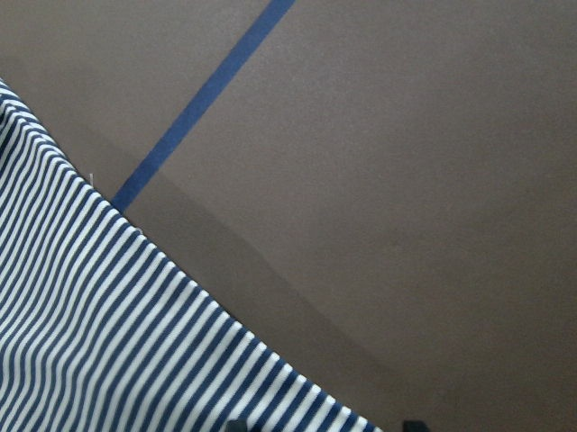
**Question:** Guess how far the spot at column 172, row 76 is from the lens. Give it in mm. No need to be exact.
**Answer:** The distance from the camera to the spot at column 172, row 76 is 207 millimeters.

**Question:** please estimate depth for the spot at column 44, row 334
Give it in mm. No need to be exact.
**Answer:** Relative to the camera, the spot at column 44, row 334 sits at a depth of 184 millimeters.

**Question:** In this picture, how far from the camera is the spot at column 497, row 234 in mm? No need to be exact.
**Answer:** Along the camera's viewing axis, the spot at column 497, row 234 is 155 millimeters out.

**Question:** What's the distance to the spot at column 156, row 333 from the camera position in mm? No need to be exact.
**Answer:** The spot at column 156, row 333 has a depth from the camera of 167 millimeters.

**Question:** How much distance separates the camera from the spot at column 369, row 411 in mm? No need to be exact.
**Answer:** The z-distance from the camera to the spot at column 369, row 411 is 160 millimeters.

